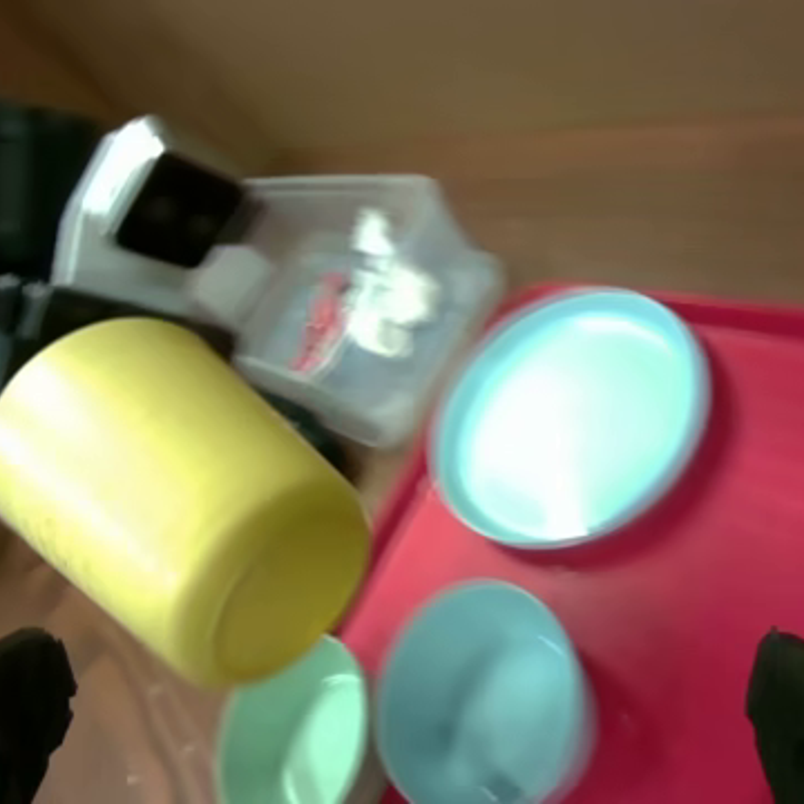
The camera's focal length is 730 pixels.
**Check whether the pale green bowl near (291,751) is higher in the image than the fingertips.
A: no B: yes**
A

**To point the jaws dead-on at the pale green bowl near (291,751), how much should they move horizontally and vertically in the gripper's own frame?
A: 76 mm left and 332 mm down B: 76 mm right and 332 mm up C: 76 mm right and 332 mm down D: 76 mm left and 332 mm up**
A

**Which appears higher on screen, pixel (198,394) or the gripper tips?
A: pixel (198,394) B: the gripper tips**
A

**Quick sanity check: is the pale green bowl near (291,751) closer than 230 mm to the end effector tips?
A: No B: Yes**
A

